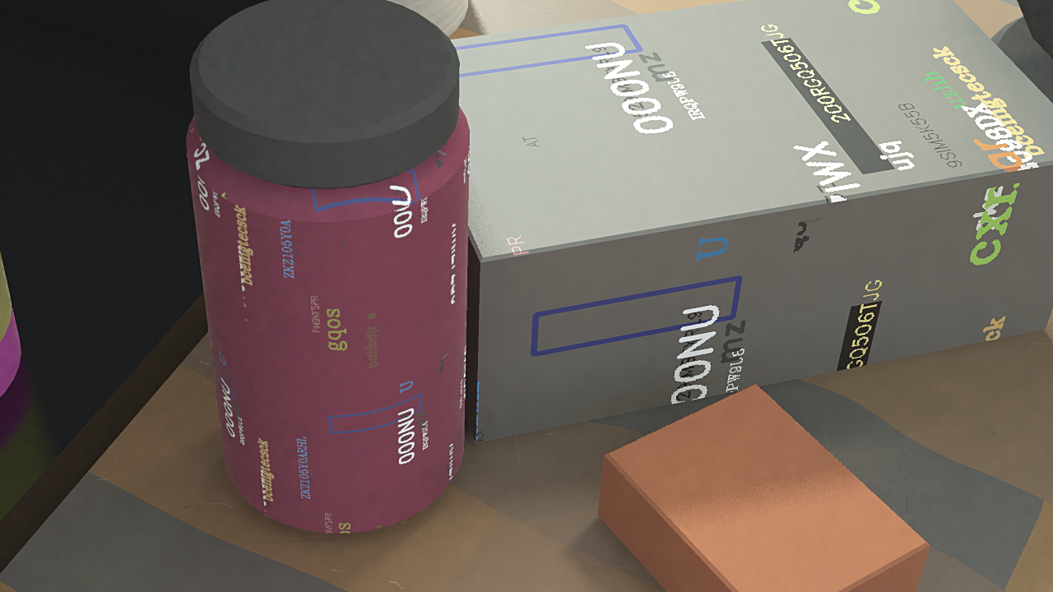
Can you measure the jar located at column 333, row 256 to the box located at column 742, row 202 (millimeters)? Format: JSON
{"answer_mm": 118}

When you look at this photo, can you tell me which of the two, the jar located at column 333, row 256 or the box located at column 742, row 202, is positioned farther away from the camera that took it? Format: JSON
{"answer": "box"}

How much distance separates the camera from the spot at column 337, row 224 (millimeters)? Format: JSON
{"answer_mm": 333}

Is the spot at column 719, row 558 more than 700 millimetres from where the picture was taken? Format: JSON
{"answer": false}

